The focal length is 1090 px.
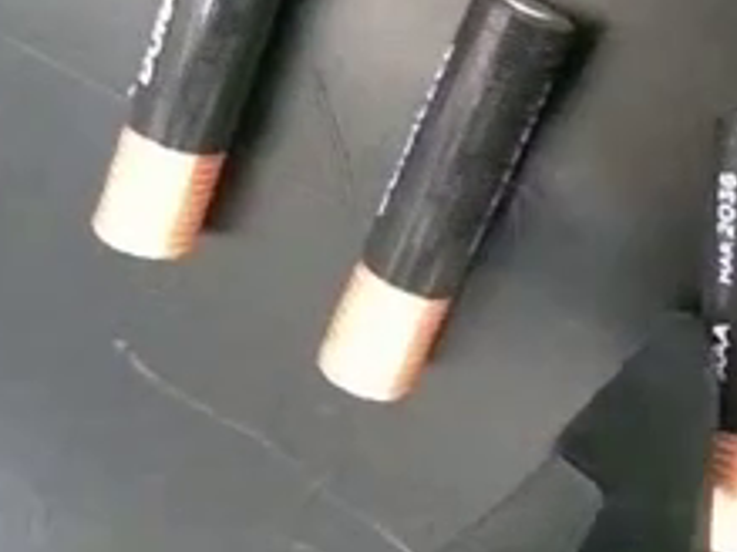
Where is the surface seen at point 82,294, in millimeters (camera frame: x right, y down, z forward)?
(-30, 2, 134)

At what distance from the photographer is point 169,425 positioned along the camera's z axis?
13.4cm

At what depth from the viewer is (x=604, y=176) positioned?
4.18 inches

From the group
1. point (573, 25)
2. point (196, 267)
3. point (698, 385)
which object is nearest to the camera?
point (698, 385)

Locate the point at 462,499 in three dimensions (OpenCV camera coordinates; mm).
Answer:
(11, 24, 121)

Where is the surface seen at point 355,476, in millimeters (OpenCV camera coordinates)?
(-1, 22, 126)

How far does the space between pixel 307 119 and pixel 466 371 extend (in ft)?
0.102

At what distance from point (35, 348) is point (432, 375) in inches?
1.87

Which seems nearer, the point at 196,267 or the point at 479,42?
the point at 479,42

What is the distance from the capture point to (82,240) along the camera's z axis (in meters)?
0.132

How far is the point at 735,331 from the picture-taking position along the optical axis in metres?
0.098

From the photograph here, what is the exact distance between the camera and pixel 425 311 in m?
0.113

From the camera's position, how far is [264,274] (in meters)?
0.124

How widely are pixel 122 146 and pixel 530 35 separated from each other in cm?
4.5

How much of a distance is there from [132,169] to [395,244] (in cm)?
2.8

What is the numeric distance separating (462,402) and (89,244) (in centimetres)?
4.5

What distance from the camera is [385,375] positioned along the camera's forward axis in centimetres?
11.7

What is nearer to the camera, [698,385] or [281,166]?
[698,385]

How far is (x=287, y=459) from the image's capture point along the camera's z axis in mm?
129

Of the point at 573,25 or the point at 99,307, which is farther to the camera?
the point at 99,307

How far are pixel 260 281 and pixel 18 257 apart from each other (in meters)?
0.029

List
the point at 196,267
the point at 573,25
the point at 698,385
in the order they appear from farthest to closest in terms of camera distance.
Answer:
the point at 196,267 → the point at 573,25 → the point at 698,385

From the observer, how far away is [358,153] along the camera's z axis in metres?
0.116
